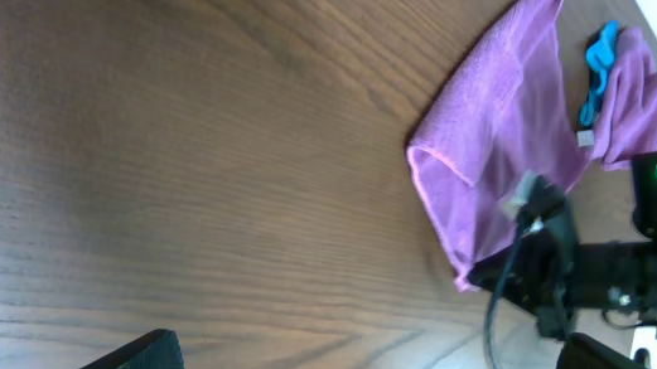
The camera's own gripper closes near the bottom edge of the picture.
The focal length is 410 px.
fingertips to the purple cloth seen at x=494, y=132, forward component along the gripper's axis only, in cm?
Approximately 34.3 cm
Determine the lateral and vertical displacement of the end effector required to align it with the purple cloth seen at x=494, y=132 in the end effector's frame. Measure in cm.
Right: 13.4 cm, then down: 4.5 cm
